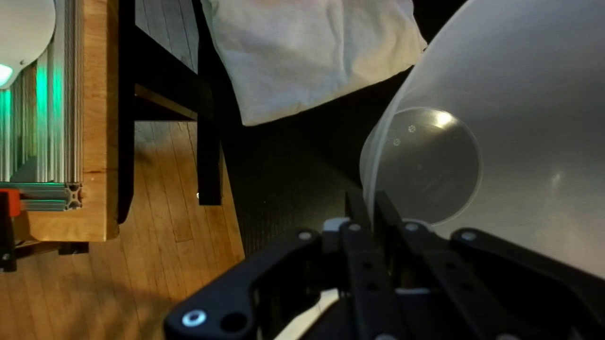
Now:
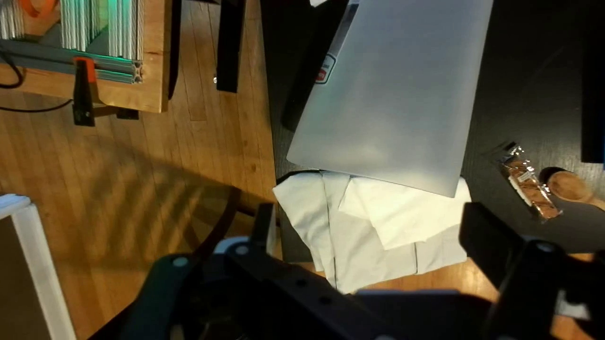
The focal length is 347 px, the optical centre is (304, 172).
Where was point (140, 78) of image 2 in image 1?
[78, 203]
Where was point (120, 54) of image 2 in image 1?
[51, 178]
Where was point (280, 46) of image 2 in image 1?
[240, 142]
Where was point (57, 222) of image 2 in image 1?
out of view
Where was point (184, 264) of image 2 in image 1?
on the gripper
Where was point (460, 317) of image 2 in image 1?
on the gripper
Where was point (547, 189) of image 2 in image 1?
out of view
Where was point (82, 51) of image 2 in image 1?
[5, 181]
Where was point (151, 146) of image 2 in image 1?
[133, 277]
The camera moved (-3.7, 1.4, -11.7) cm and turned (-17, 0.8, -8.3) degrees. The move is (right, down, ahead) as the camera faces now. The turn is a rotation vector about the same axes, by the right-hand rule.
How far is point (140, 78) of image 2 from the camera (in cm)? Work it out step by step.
Same point in image 1: (78, 203)
Lens distortion: small
Corrected for the turn = (78, 203) rotated by (17, -0.8, 8.3) degrees = (69, 64)
Parallax in x = 69 - 140 = -71 px
Pixels from centre = 69 - 304 = -235 px
Depth = (focal length × move right - pixels from centre × move ahead) / parallax = (347 × (-3.7) - (-235) × (-11.7)) / (-71) = (-1283.9 - 2749.5) / (-71) = -4033.4 / (-71) = 56.8 cm
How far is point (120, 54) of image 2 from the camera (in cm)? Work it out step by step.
Same point in image 1: (51, 178)
Lens distortion: small
Corrected for the turn = (51, 178) rotated by (17, -0.8, 8.3) degrees = (38, 32)
Parallax in x = 38 - 120 = -82 px
Pixels from centre = 38 - 304 = -266 px
Depth = (focal length × move right - pixels from centre × move ahead) / parallax = (347 × (-3.7) - (-266) × (-11.7)) / (-82) = (-1283.9 - 3112.2) / (-82) = -4396.1 / (-82) = 53.6 cm
